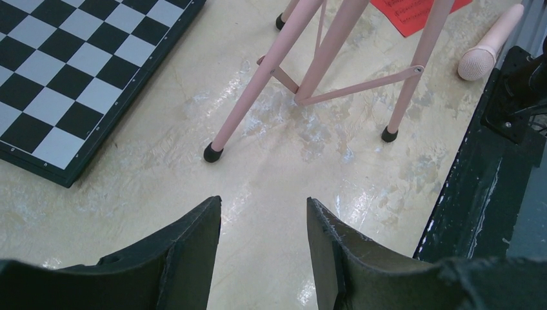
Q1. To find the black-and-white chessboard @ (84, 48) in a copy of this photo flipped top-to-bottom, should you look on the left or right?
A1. Left.

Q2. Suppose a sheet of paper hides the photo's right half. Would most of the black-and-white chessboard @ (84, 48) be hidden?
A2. No.

